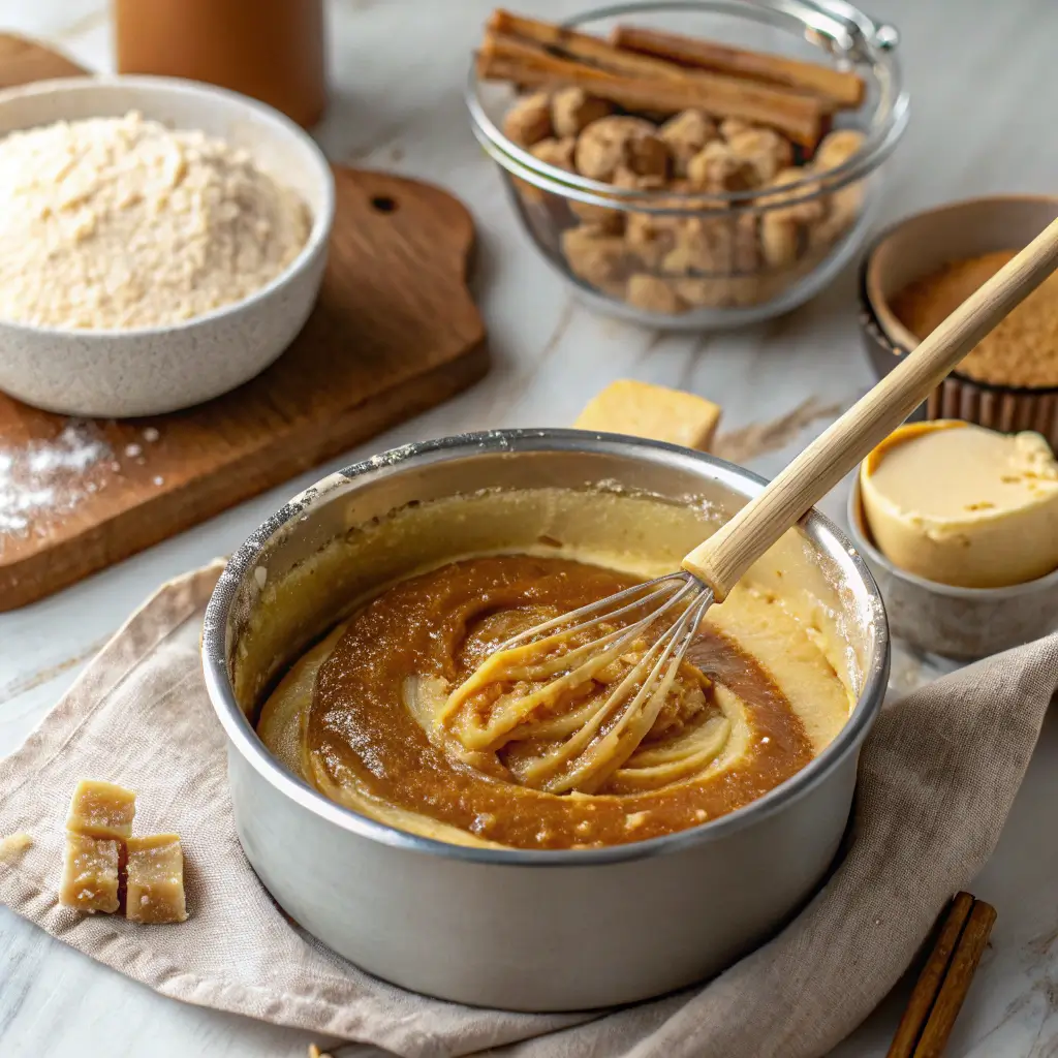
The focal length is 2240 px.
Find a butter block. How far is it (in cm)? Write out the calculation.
Location: (652, 413)
Opposite edges: (586, 406), (717, 423)
Apparent span = √((717 - 586)² + (423 - 406)²) = 132 px
Actual span ≈ 4.8 cm
Distance = focal length × actual span / apparent span = 2240 × 4.8 / 132 = 81.5 cm
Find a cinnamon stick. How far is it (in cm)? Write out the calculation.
Location: (655, 89)
Opposite edges: (477, 57), (823, 121)
Apparent span = √((823 - 477)² + (121 - 57)²) = 352 px
Actual span ≈ 14.5 cm
Distance = focal length × actual span / apparent span = 2240 × 14.5 / 352 = 92.3 cm
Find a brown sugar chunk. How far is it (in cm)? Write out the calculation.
Location: (156, 879)
Opposite edges: (156, 834), (156, 922)
Apparent span = 922 - 834 = 88 px
Actual span ≈ 2.6 cm
Distance = focal length × actual span / apparent span = 2240 × 2.6 / 88 = 66.2 cm
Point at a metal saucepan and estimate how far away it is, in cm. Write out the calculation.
Location: (520, 890)
Opposite edges: (208, 610), (795, 906)
Apparent span = √((795 - 208)² + (906 - 610)²) = 657 px
Actual span ≈ 18.2 cm
Distance = focal length × actual span / apparent span = 2240 × 18.2 / 657 = 62.1 cm
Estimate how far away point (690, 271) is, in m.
0.876
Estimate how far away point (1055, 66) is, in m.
1.093
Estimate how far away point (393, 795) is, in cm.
64.2
